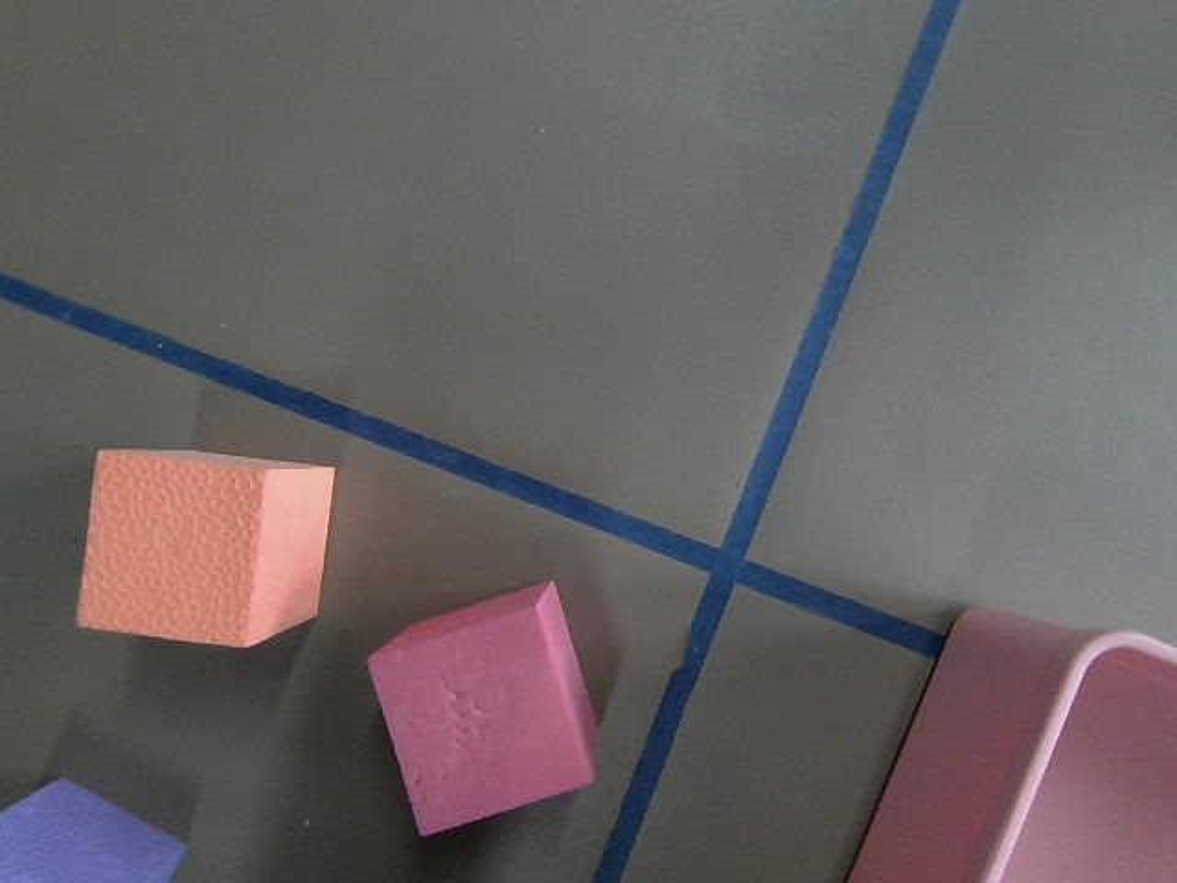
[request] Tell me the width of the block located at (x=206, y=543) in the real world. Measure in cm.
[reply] 8cm
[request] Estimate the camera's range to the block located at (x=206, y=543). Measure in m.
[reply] 0.28m
